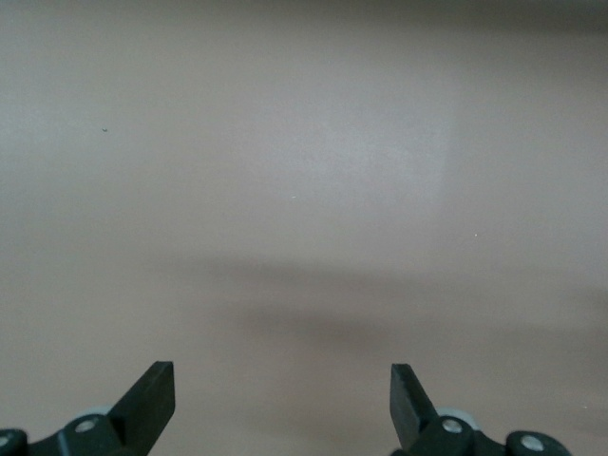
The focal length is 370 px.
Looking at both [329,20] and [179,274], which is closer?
[329,20]

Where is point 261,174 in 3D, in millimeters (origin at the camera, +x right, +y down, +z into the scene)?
(-68, -87, 557)

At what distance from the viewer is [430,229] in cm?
54.6

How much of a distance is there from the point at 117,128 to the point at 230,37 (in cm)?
22.3

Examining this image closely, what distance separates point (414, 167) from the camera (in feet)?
1.770

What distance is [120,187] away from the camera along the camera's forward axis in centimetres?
57.6

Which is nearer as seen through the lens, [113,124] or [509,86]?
[509,86]

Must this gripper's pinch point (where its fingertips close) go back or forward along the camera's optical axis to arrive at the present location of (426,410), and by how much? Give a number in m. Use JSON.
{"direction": "back", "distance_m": 0.050}

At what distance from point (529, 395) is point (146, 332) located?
23.88 inches

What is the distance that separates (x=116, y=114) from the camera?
566 millimetres

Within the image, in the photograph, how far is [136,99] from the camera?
0.561 m

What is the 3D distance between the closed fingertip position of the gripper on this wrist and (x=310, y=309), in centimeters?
41.0

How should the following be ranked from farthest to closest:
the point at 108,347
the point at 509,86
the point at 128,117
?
the point at 108,347, the point at 128,117, the point at 509,86

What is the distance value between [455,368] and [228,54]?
585 mm

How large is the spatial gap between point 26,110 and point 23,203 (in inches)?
5.80

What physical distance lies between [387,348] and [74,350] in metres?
0.512

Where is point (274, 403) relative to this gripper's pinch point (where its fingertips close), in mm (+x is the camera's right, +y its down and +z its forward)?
(-42, 212, 424)

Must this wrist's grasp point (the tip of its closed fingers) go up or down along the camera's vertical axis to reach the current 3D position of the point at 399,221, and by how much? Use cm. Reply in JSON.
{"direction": "up", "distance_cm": 7.8}

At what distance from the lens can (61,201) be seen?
58.5cm

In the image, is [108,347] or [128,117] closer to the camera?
[128,117]

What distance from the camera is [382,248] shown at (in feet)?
1.816

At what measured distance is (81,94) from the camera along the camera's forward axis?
56.7 cm

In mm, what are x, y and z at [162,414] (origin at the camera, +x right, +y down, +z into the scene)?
(-55, 70, 140)

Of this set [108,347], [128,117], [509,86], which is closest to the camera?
[509,86]

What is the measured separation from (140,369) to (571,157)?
736mm

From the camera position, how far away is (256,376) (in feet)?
1.924

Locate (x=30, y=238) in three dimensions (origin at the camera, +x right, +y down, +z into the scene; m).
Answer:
(-0.450, 0.011, 0.595)
